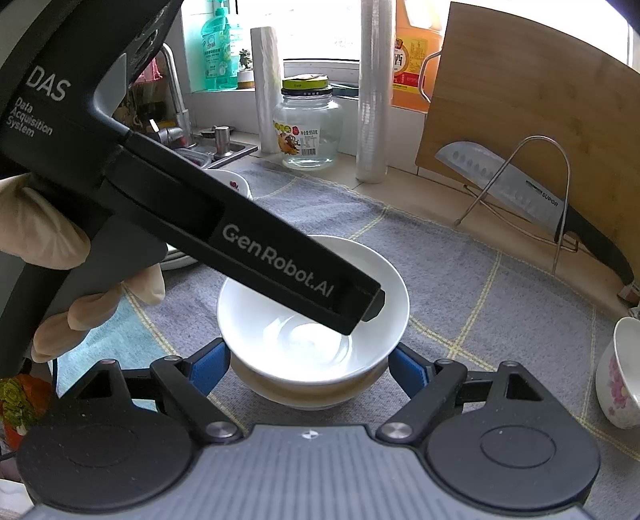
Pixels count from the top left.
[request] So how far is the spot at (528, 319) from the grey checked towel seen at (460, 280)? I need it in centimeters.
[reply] around 8.4 cm
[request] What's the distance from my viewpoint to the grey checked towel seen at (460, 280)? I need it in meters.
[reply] around 0.275 m
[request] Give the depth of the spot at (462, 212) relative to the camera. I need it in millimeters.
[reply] around 368 mm
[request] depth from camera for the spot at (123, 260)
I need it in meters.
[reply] around 0.109 m
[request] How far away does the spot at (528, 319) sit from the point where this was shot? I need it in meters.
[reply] around 0.232 m
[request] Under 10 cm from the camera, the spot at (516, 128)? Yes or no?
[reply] no
